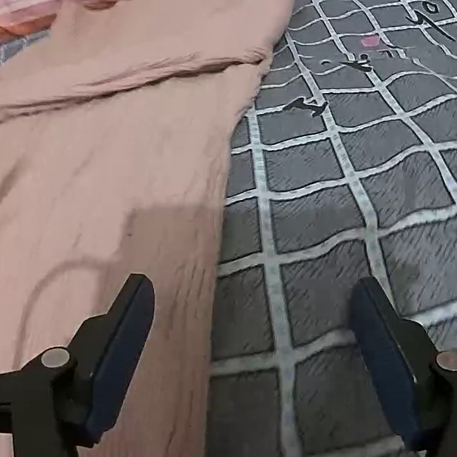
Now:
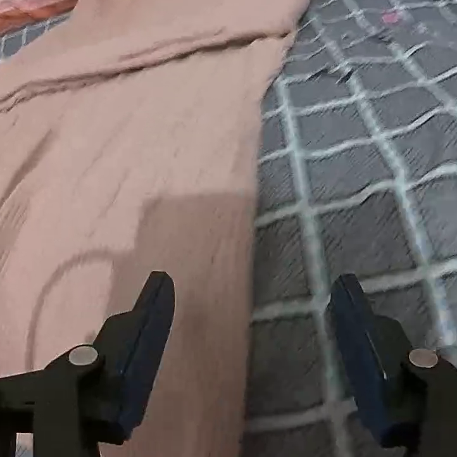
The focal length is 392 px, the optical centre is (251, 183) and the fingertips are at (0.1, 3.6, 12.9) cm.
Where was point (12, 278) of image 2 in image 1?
out of view
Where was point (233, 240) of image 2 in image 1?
[196, 290]
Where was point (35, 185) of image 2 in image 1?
[8, 214]
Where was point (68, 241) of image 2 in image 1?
[37, 274]
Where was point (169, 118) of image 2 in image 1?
[139, 150]
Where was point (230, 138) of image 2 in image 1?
[199, 175]
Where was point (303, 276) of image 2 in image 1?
[267, 330]
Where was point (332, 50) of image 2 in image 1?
[308, 78]
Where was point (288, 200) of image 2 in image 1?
[253, 248]
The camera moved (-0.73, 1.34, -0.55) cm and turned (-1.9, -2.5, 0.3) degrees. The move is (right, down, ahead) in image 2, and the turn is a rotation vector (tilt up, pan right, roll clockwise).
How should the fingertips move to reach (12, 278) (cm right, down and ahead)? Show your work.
Same point in image 1: out of view, so can't triangulate
Estimated depth ≈ 15.6 cm
Right of the camera ≈ -11.3 cm
Down from the camera ≈ 4.5 cm
From the fingertips = (right, down, depth) − fingertips = (-11.3, 4.5, 15.6) − (0.1, 3.6, 12.9) = (-11.4, 0.9, 2.7) cm
If I closed now, would that point be between the fingertips? no
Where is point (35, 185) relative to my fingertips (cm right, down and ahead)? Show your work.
Same point in image 1: (8, 214)
Lens distortion: too large to triangulate
Estimated depth ≈ 19.3 cm
Right of the camera ≈ -11.9 cm
Down from the camera ≈ 0.1 cm
From the fingertips = (right, down, depth) − fingertips = (-11.9, 0.1, 19.3) − (0.1, 3.6, 12.9) = (-12.0, -3.5, 6.4) cm
If I closed now, would that point be between the fingertips? no
